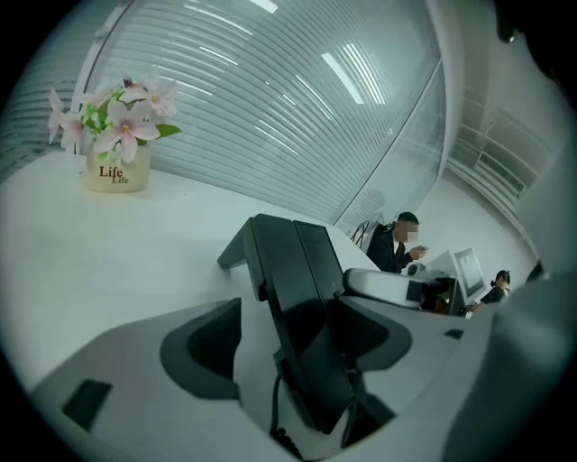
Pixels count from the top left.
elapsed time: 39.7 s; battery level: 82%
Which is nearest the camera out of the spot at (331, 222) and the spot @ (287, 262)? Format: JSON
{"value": "spot @ (287, 262)"}
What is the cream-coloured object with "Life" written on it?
A flower pot
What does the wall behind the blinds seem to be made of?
Glass
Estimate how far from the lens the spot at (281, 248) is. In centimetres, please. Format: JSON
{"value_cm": 10.3}
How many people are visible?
There are two people visible.
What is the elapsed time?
The elapsed time is 39.7 s.
